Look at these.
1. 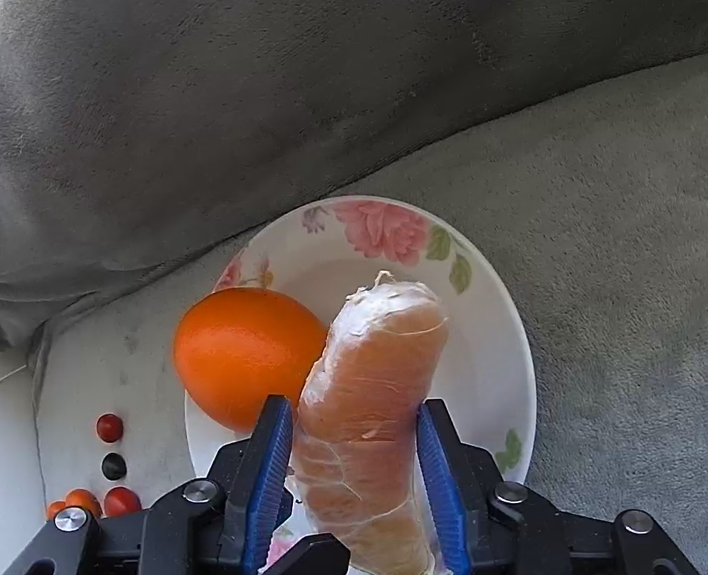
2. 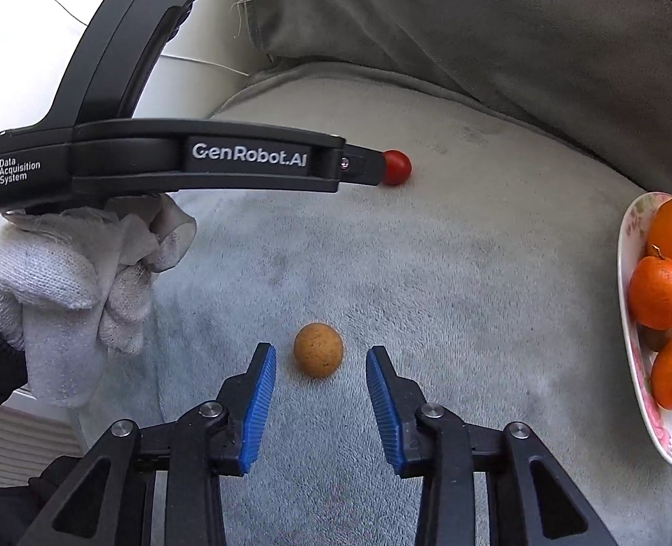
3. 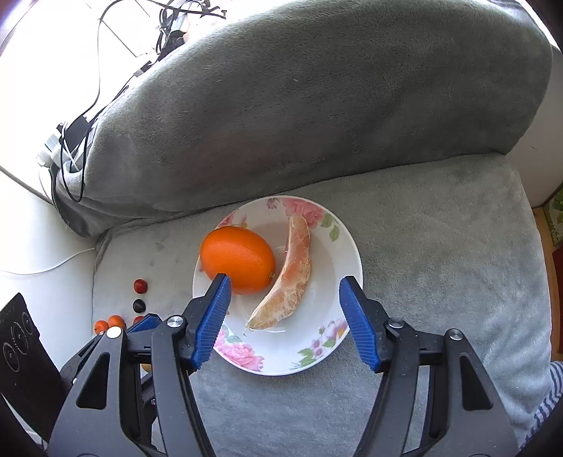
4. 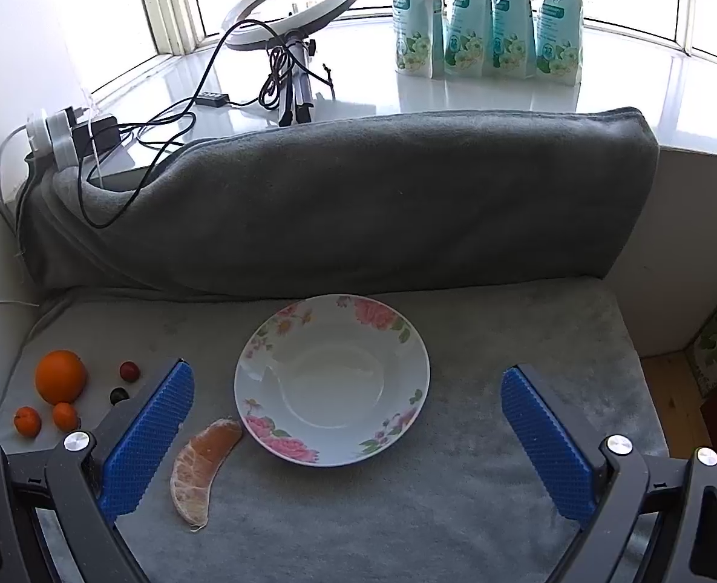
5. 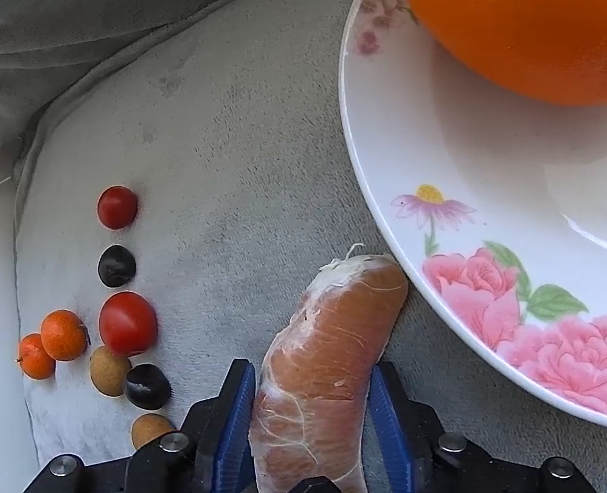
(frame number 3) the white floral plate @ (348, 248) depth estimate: 185 millimeters
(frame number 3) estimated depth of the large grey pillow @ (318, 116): 165 millimeters
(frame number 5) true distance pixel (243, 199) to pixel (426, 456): 120 millimeters
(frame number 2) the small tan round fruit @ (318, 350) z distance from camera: 142 millimeters
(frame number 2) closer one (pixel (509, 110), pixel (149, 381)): pixel (149, 381)
